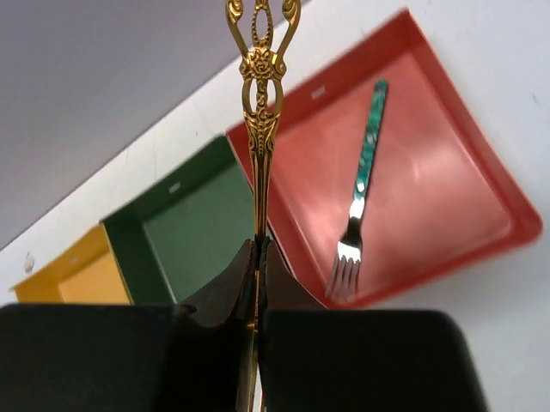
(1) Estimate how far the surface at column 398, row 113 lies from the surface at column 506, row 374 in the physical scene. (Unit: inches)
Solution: 9.7
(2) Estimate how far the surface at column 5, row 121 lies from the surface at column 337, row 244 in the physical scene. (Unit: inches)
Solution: 13.6
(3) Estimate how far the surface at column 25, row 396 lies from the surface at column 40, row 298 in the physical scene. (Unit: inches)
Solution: 21.3
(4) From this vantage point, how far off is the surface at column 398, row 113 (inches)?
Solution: 12.5
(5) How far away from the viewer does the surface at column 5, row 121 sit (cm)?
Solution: 32.3
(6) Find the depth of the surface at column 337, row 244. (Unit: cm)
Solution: 33.7
